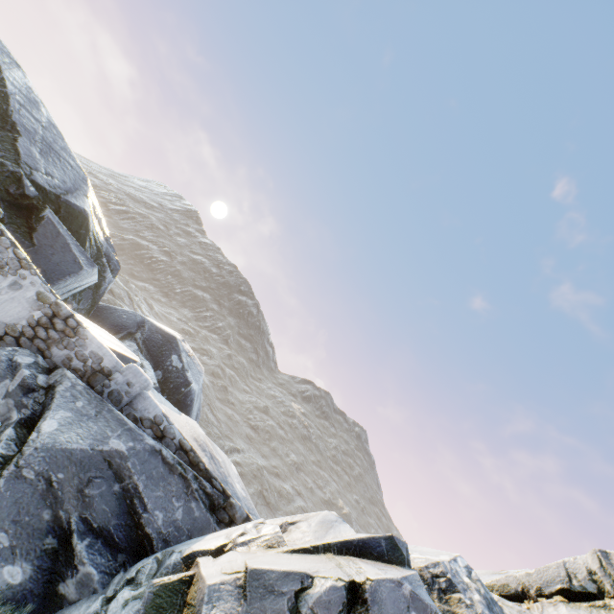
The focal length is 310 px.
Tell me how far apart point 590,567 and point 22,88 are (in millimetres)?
22226

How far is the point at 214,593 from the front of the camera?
378 cm

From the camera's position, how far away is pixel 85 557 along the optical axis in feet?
15.9

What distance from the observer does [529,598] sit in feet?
18.8

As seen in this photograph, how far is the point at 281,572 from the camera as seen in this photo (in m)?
3.95

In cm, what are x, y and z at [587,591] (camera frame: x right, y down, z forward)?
(480, 486, 525)

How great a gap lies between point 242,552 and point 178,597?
979 mm

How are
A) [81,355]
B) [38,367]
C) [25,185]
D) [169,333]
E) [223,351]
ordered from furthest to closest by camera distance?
[223,351]
[169,333]
[25,185]
[81,355]
[38,367]

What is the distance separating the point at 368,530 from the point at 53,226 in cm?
7675

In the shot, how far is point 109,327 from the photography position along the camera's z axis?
16422 millimetres

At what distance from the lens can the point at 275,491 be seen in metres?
39.4

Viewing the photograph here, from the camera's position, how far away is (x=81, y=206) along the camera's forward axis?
12.7 m

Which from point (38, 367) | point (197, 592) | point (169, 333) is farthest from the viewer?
point (169, 333)

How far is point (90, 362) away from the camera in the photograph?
729 centimetres

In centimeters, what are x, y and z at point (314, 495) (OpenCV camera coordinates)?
(121, 3166, 5156)

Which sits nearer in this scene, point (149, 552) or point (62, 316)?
point (149, 552)

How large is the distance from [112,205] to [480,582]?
3774 inches

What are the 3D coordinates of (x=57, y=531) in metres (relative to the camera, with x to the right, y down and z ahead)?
(-4.02, 3.60, 4.93)

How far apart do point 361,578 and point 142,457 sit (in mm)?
4402

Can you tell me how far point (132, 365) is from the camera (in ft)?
24.3

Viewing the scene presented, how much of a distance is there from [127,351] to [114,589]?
914 cm

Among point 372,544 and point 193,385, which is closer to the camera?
point 372,544

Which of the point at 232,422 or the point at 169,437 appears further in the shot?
the point at 232,422
